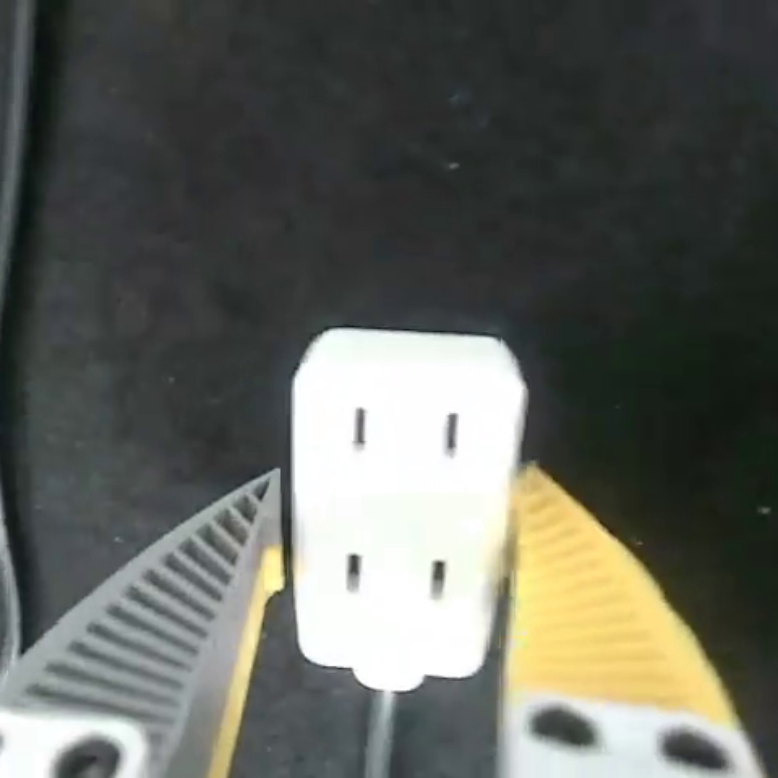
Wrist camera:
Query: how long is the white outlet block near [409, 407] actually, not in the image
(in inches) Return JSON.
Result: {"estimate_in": 2.5}
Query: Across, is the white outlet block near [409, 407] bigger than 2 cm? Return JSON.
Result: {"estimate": true}
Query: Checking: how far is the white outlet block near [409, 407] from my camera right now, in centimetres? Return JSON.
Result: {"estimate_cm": 11.3}
